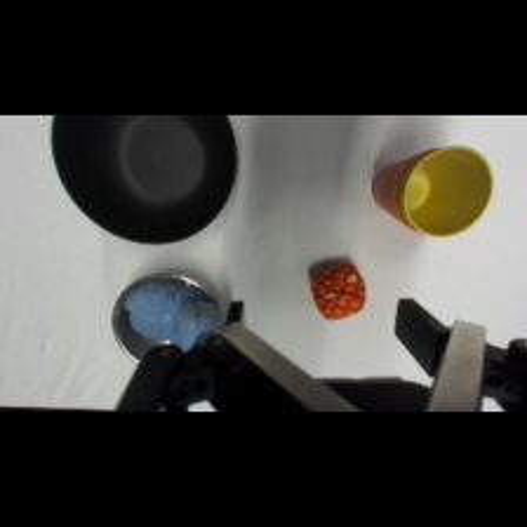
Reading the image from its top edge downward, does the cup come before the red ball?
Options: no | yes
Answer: yes
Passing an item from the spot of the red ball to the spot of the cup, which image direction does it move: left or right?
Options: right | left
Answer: right
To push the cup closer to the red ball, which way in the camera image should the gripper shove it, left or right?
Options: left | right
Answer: left
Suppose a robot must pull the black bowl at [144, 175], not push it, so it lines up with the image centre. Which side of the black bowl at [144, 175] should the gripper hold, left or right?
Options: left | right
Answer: right
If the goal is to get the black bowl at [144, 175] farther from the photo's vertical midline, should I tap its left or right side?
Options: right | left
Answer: right
